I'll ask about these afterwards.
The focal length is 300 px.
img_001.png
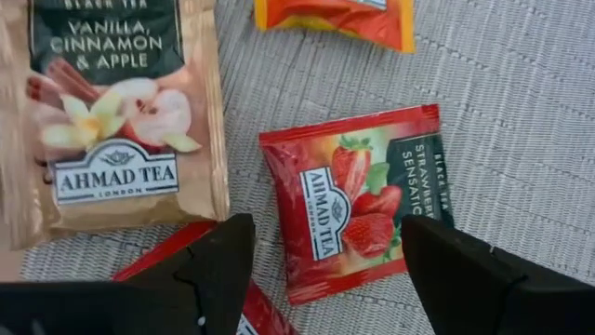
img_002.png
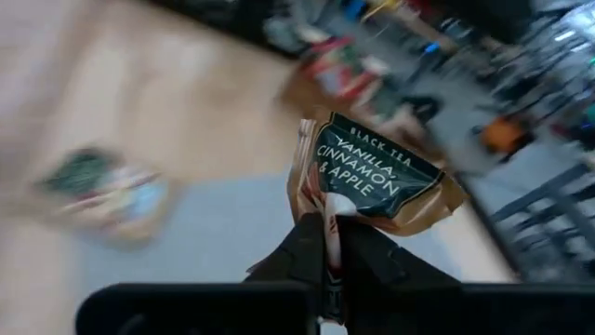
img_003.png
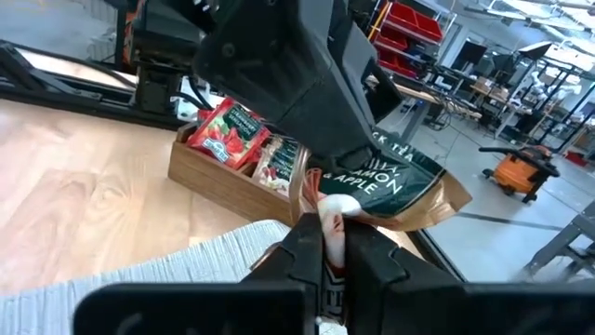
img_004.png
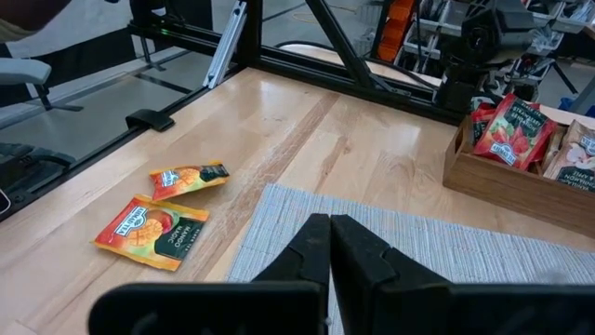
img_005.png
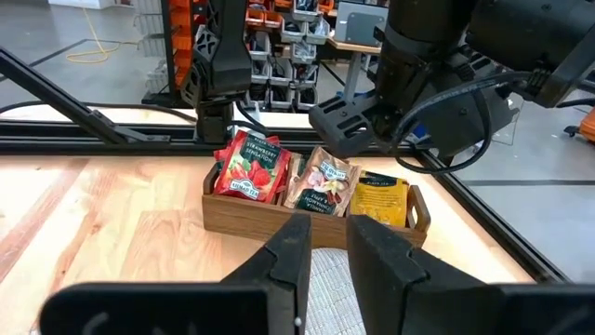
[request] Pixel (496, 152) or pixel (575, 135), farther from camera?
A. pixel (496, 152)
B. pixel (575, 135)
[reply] B.
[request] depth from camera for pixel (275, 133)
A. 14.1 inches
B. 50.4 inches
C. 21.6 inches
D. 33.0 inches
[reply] C.
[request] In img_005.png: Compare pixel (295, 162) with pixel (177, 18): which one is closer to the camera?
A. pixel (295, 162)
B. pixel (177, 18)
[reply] A.
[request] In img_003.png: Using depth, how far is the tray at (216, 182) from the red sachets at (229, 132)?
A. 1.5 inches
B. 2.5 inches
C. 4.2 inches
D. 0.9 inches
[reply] B.
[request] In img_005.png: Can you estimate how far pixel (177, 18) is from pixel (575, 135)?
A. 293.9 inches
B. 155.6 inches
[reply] B.
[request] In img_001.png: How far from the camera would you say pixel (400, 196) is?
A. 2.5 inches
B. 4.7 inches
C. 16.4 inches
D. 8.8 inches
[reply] B.
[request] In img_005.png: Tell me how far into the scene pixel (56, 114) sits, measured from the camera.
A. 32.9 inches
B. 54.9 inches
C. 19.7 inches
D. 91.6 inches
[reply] C.
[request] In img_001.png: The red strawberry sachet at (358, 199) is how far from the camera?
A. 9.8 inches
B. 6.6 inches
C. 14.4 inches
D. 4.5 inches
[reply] D.
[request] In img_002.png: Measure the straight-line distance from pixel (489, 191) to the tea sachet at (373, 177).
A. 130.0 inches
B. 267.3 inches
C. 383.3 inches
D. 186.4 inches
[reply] A.
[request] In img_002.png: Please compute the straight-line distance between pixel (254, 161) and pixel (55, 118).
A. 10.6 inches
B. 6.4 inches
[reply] B.
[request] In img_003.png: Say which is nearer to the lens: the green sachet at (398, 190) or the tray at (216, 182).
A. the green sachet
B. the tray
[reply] A.
